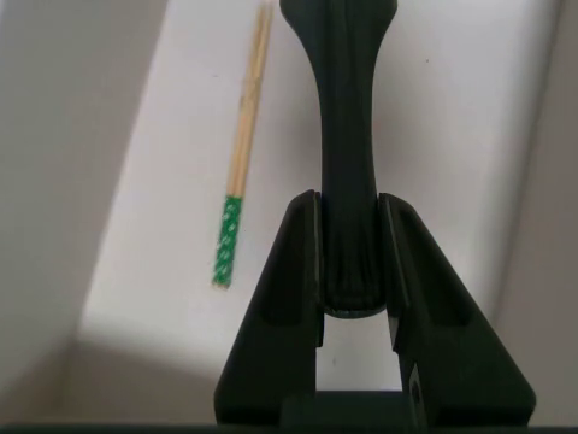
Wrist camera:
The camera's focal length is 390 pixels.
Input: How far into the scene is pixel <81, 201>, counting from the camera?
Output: roughly 306 mm
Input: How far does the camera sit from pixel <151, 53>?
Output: roughly 337 mm
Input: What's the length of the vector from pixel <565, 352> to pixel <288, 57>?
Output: roughly 283 mm
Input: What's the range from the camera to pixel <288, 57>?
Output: roughly 324 mm
